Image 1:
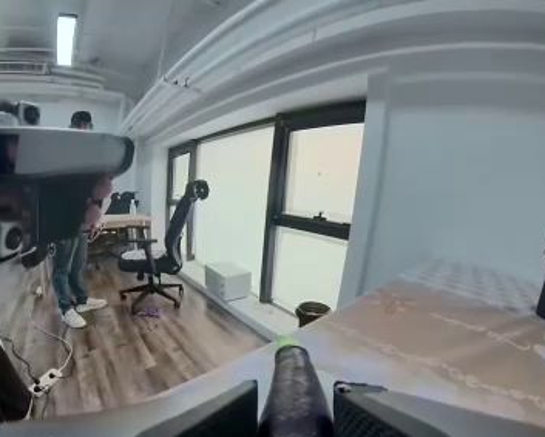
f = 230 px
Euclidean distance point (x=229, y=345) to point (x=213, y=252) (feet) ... 4.9
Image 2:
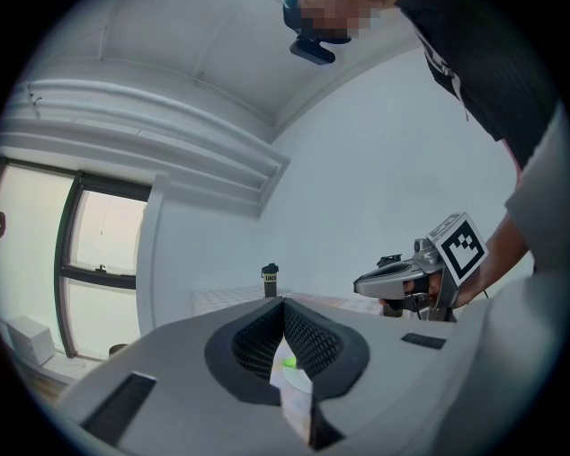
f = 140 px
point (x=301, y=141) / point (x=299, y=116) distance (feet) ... 1.3
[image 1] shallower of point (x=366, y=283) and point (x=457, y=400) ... point (x=457, y=400)
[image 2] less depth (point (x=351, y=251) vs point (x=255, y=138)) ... point (x=351, y=251)
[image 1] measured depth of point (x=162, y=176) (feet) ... 12.9
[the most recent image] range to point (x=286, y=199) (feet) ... 3.8
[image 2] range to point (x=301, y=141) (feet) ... 3.6
